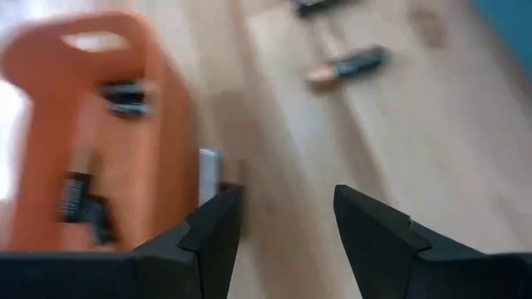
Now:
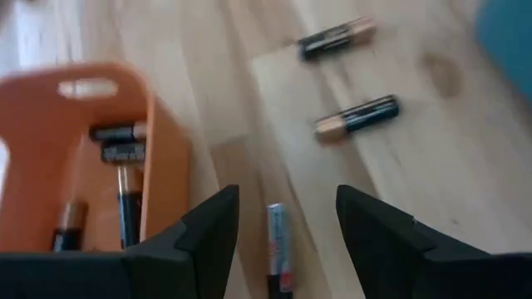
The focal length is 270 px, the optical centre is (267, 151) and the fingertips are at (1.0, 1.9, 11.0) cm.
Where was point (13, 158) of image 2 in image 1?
[33, 106]
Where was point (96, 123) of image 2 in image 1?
[105, 78]
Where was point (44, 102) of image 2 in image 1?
[57, 54]
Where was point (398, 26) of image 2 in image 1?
out of view
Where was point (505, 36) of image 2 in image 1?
out of view
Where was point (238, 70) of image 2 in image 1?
[237, 26]
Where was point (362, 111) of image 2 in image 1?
[352, 60]
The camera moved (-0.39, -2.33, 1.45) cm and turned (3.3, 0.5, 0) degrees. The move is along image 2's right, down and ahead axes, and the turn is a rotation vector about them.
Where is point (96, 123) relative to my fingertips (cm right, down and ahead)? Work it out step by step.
In image 1: (105, 78)
Lens distortion: small
With the camera's turn undone = (105, 78) rotated by (-3.3, -0.5, 0) degrees = (104, 94)
Shift in y = 94 - 123 = -29 px
Pixels from centre = 94 - 151 = -57 px
Depth = (focal length × move down - pixels from centre × move ahead) / shift = (270 × (-2.33) - (-57) × 1.45) / (-29) = (-629.1 - (-82.65)) / (-29) = -546.45 / (-29) = 18.8 cm
Right of the camera = (x - centre x) × depth / focal length = (96 - 267) × 18.8 / 270 = -11.9 cm
Down from the camera = (y - centre y) × depth / focal length = (123 - 151) × 18.8 / 270 = -1.9 cm
Offset = (right, down, depth) - fingertips = (-11.9, -1.9, 18.8) - (1.0, 1.9, 11.0) = (-12.9, -3.8, 7.8) cm
Would the fingertips close on that exact spot? no
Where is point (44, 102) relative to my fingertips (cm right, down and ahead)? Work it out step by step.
In image 1: (57, 54)
Lens distortion: small
With the camera's turn undone = (57, 54) rotated by (-3.3, -0.5, 0) degrees = (57, 71)
Shift in y = 71 - 102 = -31 px
Pixels from centre = 71 - 151 = -80 px
Depth = (focal length × move down - pixels from centre × move ahead) / shift = (270 × (-2.33) - (-80) × 1.45) / (-31) = (-629.1 - (-116)) / (-31) = -513.1 / (-31) = 16.6 cm
Right of the camera ≈ -13.9 cm
Down from the camera ≈ -3.1 cm
Offset = (right, down, depth) - fingertips = (-13.9, -3.1, 16.6) - (1.0, 1.9, 11.0) = (-14.9, -5.0, 5.6) cm
Would the fingertips close on that exact spot? no
